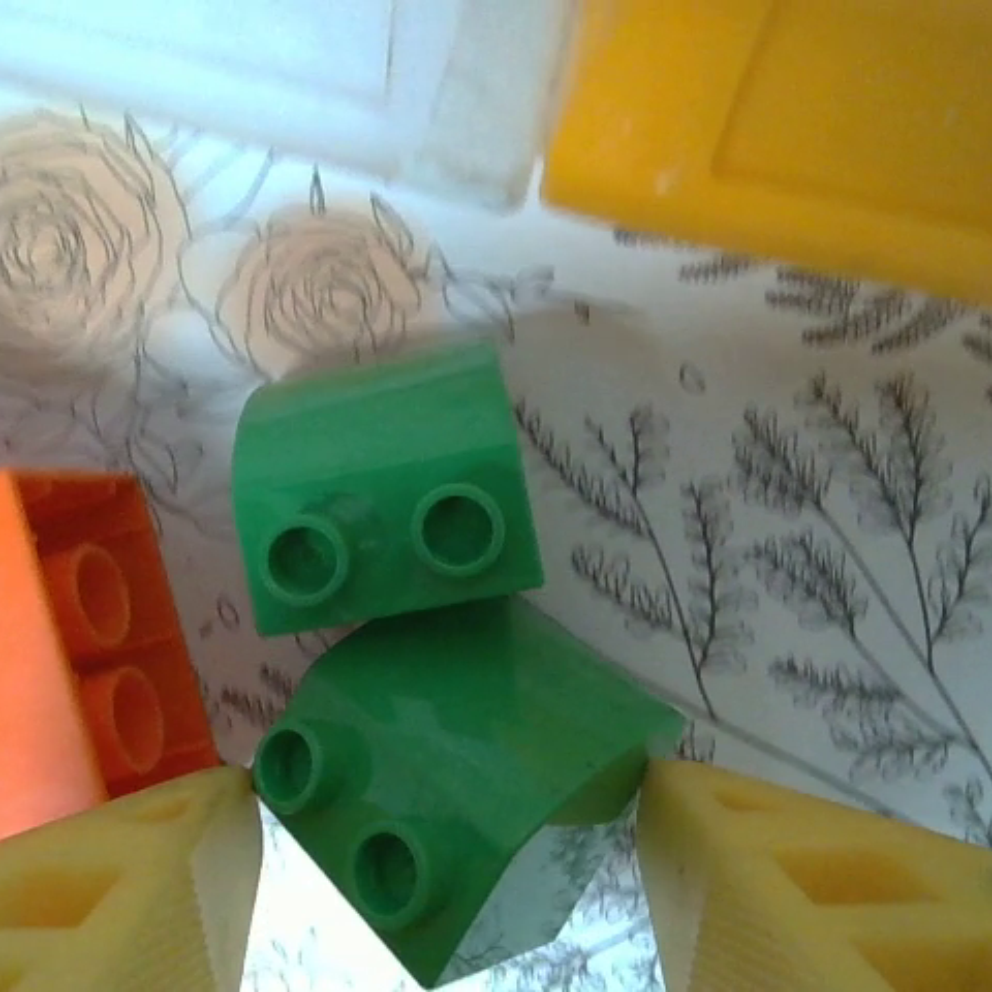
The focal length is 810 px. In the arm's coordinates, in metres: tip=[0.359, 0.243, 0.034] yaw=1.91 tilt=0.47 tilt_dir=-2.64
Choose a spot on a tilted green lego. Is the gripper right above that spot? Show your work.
Tilted green lego: at (455, 786)
Spot straight below the gripper: (450, 802)
Offset right in the picture ≈ 0.001 m
Offset up in the picture ≈ 0.007 m
Picture right, in the arm's axes = (cos(yaw), sin(yaw)) = (cos(1.91), sin(1.91)) = (-0.333, 0.943)
Picture up, in the arm's axes = (-sin(yaw), cos(yaw)) = (-0.943, -0.333)
Move = offset right · picture right + offset up · picture up = 0.001 · (-0.333, 0.943) + 0.007 · (-0.943, -0.333) = (-0.007, -0.001) m
Goal = tip + move = (0.359, 0.243) + (-0.007, -0.001) = (0.352, 0.242) m
Length of the move = √((-0.007)² + (-0.001)²) = 0.007 m
Lined up (within 0.02 m)? 0.007 < 0.02, so yes
